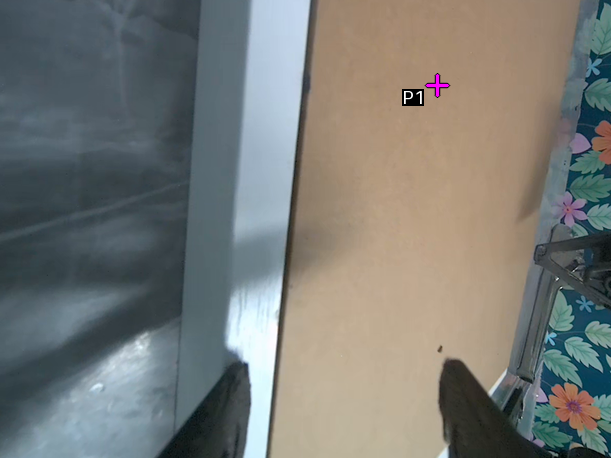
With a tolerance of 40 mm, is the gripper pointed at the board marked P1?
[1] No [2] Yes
1
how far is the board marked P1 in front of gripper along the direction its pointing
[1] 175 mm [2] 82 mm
2
